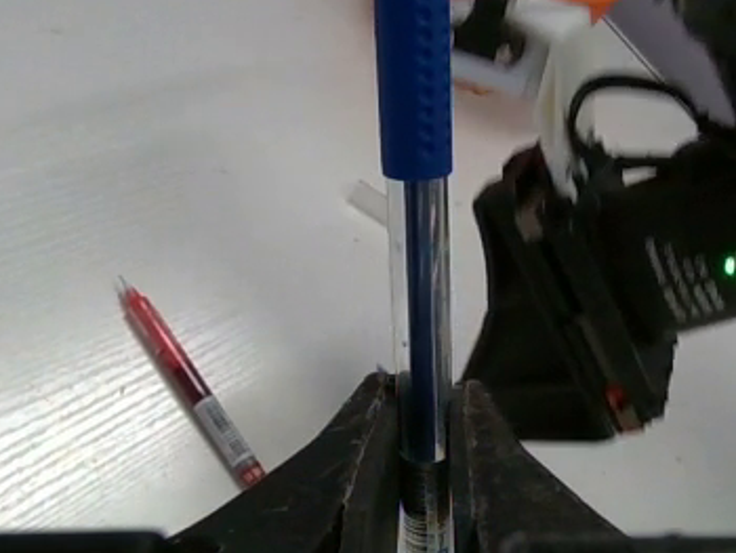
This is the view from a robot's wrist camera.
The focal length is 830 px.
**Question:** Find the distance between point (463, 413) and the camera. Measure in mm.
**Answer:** It's roughly 122 millimeters from the lens.

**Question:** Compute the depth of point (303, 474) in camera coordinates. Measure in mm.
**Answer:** It's about 97 millimeters away.

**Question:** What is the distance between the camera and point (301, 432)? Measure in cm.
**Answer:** Looks like 35.5 centimeters.

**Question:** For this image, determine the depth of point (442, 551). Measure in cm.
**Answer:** It's about 13.5 centimeters away.

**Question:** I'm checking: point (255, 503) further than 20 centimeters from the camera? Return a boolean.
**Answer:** False

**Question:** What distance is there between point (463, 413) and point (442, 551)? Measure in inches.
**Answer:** They're about 1.1 inches apart.

